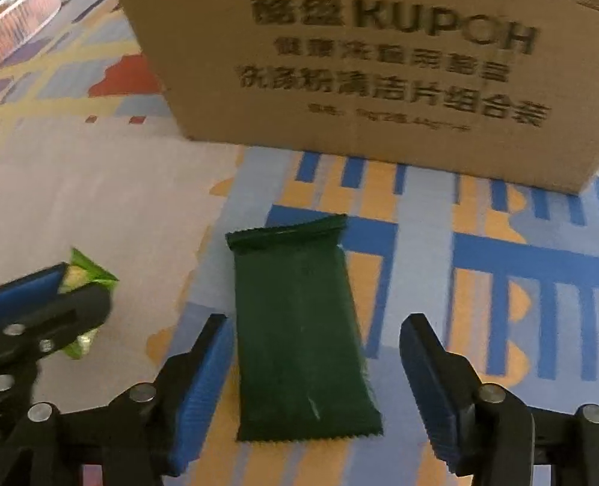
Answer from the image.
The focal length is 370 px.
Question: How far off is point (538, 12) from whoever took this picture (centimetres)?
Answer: Approx. 8 centimetres

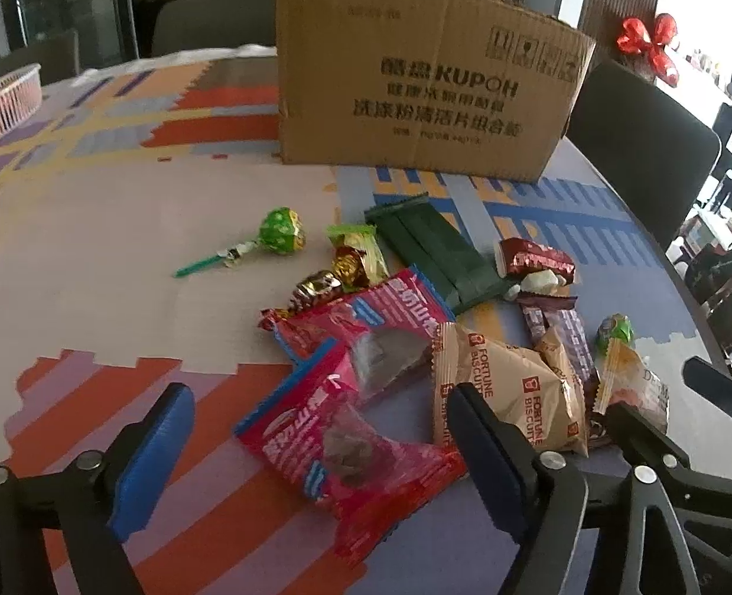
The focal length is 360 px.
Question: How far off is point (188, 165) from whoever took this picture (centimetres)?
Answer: Approx. 26 centimetres

